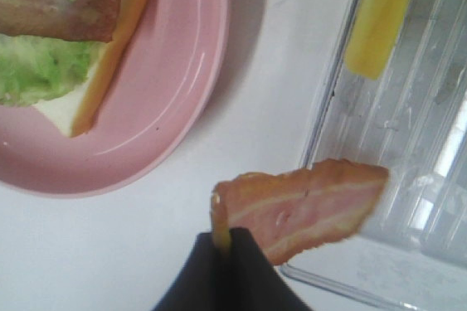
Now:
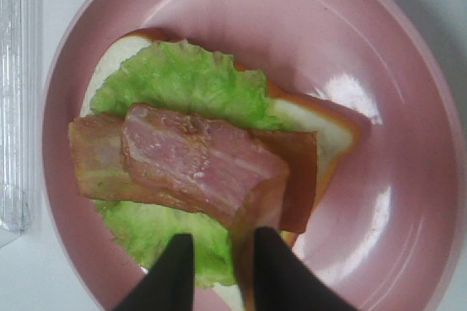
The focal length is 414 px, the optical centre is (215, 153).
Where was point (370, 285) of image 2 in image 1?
[173, 102]
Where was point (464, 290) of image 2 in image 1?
[245, 105]
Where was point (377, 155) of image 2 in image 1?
out of view
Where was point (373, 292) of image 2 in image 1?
[175, 106]
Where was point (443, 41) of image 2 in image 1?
out of view
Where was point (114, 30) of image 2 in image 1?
out of view
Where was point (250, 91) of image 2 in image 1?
out of view
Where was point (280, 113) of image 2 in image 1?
out of view
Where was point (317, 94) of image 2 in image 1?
out of view
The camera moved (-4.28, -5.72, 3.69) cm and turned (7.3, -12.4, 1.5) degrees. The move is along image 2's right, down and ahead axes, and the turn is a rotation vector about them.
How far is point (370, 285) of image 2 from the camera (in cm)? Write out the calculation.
Same point in image 1: (173, 102)
Lens distortion: small
Without the rotation = (173, 102) rotated by (-7.3, 12.4, -1.5) degrees = (262, 155)
Parallax in y = 155 - 285 = -130 px
Pixels from centre = 155 - 153 = 2 px
Depth = (focal length * move down - pixels from centre * move ahead) / parallax = (414 * (-5.72) - 2 * 3.69) / (-130) = (-2368.08 - 7.38) / (-130) = -2375.46 / (-130) = 18.3 cm
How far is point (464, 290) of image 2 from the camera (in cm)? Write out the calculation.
Same point in image 1: (245, 105)
Lens distortion: small
Without the rotation = (245, 105) rotated by (-7.3, 12.4, -1.5) degrees = (337, 155)
Parallax in y = 155 - 290 = -135 px
Pixels from centre = 155 - 153 = 2 px
Depth = (focal length * move down - pixels from centre * move ahead) / parallax = (414 * (-5.72) - 2 * 3.69) / (-135) = (-2368.08 - 7.38) / (-135) = -2375.46 / (-135) = 17.6 cm
